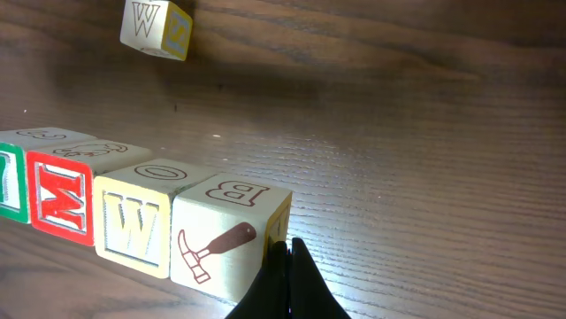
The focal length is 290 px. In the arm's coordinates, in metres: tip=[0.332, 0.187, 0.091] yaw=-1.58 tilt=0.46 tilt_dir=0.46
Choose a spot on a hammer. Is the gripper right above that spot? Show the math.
Hammer: pixel (240, 234)
Spot straight below the gripper: (313, 207)
Error right in the picture ≈ -0.009 m
Error up in the picture ≈ 0.013 m (measured in the arm's xy plane; from this camera angle, the point appears below the landing spot)
Picture right, in the arm's axes = (cos(yaw), sin(yaw)) = (cos(-1.58), sin(-1.58)) = (-0.009, -1.000)
Picture up, in the arm's axes = (-sin(yaw), cos(yaw)) = (1.000, -0.009)
Move = error right × picture right + error up × picture up = -0.009 × (-0.009, -1.000) + 0.013 × (1.000, -0.009) = (0.013, 0.009) m
Target = tip + move = (0.332, 0.187) + (0.013, 0.009) = (0.345, 0.196) m
Distance to move = √(0.013² + 0.009²) = 0.016 m
Lined up (within 0.02 m)? 0.016 < 0.02, so yes
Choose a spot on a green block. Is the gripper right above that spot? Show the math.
Green block: pixel (14, 207)
Spot straight below the gripper: (313, 207)
Error right in the picture ≈ -0.109 m
Error up in the picture ≈ 0.014 m
Picture right, in the arm's axes = (cos(yaw), sin(yaw)) = (cos(-1.58), sin(-1.58)) = (-0.009, -1.000)
Picture up, in the arm's axes = (-sin(yaw), cos(yaw)) = (1.000, -0.009)
Move = error right × picture right + error up × picture up = -0.109 × (-0.009, -1.000) + 0.014 × (1.000, -0.009) = (0.015, 0.109) m
Target = tip + move = (0.332, 0.187) + (0.015, 0.109) = (0.347, 0.296) m
Distance to move = √(0.015² + 0.109²) = 0.110 m
Lined up (within 0.02 m)? 0.110 ≥ 0.02, so no
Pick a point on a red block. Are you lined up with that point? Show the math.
Red block: pixel (59, 176)
Spot straight below the gripper: (313, 207)
Error right in the picture ≈ -0.081 m
Error up in the picture ≈ 0.027 m
Picture right, in the arm's axes = (cos(yaw), sin(yaw)) = (cos(-1.58), sin(-1.58)) = (-0.009, -1.000)
Picture up, in the arm's axes = (-sin(yaw), cos(yaw)) = (1.000, -0.009)
Move = error right × picture right + error up × picture up = -0.081 × (-0.009, -1.000) + 0.027 × (1.000, -0.009) = (0.028, 0.081) m
Target = tip + move = (0.332, 0.187) + (0.028, 0.081) = (0.360, 0.268) m
Distance to move = √(0.028² + 0.081²) = 0.086 m
Lined up (within 0.02 m)? 0.086 ≥ 0.02, so no
